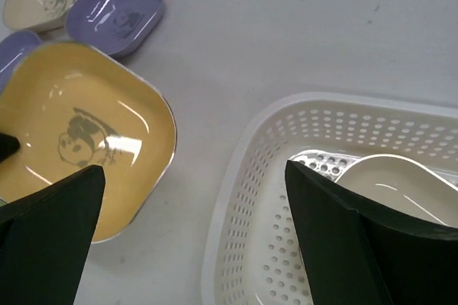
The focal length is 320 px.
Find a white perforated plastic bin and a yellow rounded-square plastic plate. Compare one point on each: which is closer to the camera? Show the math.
White perforated plastic bin: pixel (255, 279), depth: about 31.8 cm
Yellow rounded-square plastic plate: pixel (77, 110), depth: about 27.9 cm
Depths: 27.9 < 31.8
Answer: yellow rounded-square plastic plate
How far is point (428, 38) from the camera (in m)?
0.36
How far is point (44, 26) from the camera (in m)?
0.51
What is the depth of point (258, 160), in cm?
31.7
